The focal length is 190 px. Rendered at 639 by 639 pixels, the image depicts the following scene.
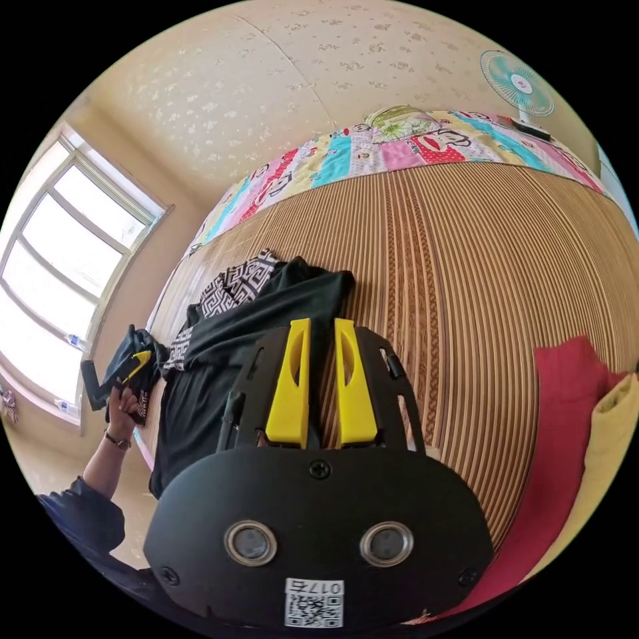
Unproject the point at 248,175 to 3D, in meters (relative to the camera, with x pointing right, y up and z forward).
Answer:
(-0.496, 1.091, 1.044)

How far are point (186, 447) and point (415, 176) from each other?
733mm

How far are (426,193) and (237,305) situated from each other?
420 millimetres

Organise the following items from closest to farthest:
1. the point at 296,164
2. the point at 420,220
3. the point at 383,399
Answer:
the point at 383,399 → the point at 420,220 → the point at 296,164

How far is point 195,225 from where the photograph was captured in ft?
4.163

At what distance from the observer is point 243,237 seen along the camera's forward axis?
20.08 inches

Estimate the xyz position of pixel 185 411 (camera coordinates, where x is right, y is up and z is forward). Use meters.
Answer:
(-0.271, -0.177, 0.304)

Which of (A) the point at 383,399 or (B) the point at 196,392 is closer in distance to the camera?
(A) the point at 383,399

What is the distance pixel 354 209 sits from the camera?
1.078 feet

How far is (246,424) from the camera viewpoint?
6.1 cm

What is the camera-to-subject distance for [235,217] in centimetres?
66.3

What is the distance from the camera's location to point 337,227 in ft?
1.054

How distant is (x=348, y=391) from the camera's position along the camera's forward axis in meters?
0.075

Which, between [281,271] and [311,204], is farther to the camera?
[311,204]

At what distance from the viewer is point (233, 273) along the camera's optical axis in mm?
397

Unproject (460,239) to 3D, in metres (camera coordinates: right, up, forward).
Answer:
(0.201, 0.119, 0.199)

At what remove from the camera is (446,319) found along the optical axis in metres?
0.176

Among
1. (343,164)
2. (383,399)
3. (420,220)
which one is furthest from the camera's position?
(343,164)

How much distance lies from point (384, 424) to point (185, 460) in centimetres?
40.8

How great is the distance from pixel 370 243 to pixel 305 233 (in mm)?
151

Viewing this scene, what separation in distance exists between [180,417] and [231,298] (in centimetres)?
28.0

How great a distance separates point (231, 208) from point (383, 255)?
929 millimetres

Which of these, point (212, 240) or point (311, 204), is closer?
point (311, 204)
